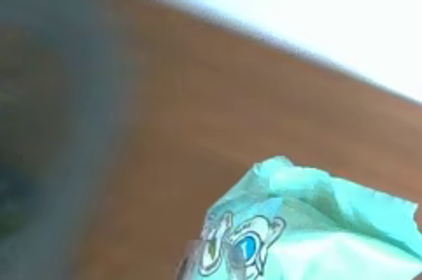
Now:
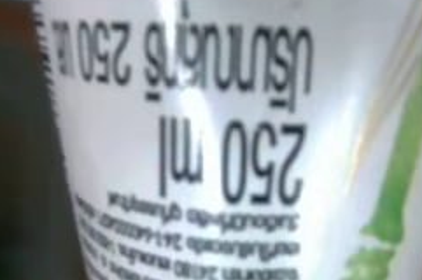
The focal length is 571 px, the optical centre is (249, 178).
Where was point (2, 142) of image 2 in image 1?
[17, 80]
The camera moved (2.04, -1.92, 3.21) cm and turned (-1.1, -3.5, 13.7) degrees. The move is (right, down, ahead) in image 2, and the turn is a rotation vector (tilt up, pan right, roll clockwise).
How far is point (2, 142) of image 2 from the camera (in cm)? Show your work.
Match in image 1: (17, 80)
Lens distortion: small
With the camera's turn undone = (17, 80) rotated by (1.1, 3.5, -13.7) degrees = (39, 124)
Parallax in x = 39 - 2 = 37 px
Pixels from centre = 39 - 249 = -210 px
Depth = (focal length * move right - pixels from centre * move ahead) / parallax = (571 * 2.04 - (-210) * 3.21) / 37 = (1164.84 - (-674.1)) / 37 = 1838.94 / 37 = 49.7 cm
